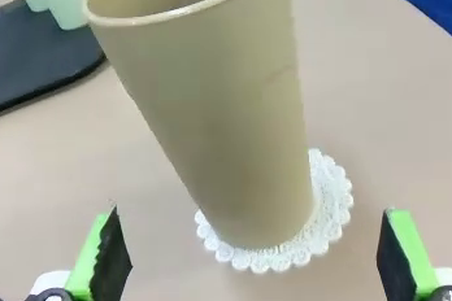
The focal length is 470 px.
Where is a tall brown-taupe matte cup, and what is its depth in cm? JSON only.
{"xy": [209, 105], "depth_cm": 18.0}
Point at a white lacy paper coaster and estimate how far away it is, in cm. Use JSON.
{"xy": [326, 216], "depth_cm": 26.4}
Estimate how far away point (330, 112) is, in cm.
33.5
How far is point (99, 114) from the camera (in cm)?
40.4
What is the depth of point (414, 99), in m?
0.322
